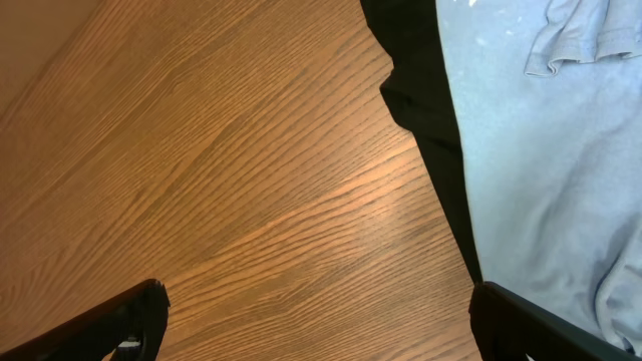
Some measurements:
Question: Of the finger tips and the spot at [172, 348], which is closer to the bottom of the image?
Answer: the spot at [172, 348]

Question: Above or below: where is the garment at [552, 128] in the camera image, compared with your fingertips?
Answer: above

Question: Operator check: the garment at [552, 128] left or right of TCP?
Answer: right

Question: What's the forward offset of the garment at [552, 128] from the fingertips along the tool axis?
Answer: around 6.5 inches

